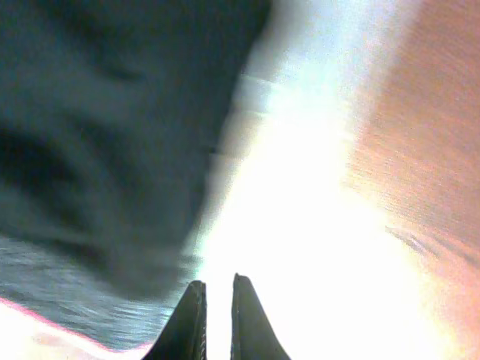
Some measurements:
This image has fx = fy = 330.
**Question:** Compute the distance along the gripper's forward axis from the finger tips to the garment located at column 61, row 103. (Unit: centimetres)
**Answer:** 16.8 cm

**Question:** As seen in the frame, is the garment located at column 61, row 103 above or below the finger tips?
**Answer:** above

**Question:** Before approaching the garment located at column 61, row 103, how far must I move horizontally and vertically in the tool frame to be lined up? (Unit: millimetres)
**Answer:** 108 mm left, then 23 mm up

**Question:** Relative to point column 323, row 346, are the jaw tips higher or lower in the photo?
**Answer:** higher

